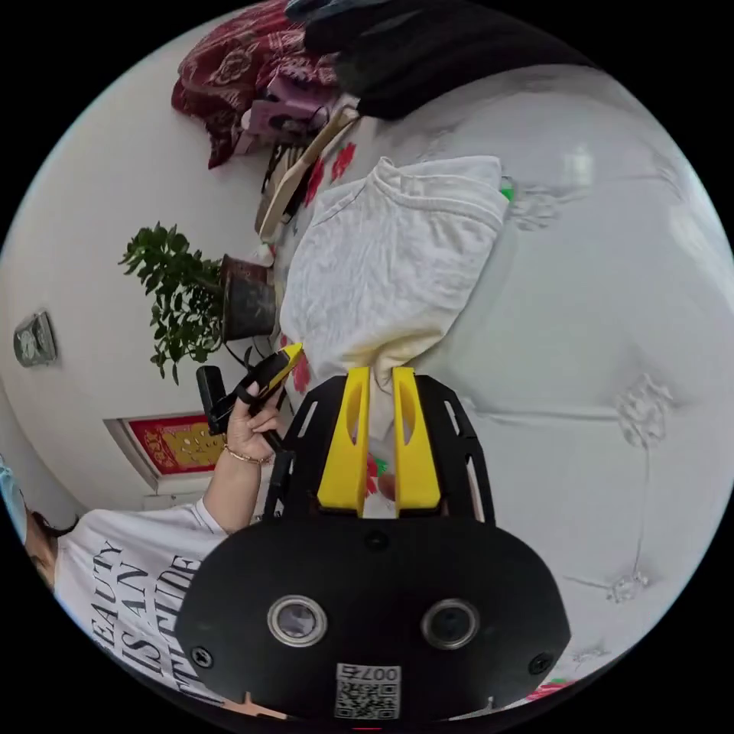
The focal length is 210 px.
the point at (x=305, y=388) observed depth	0.387 m
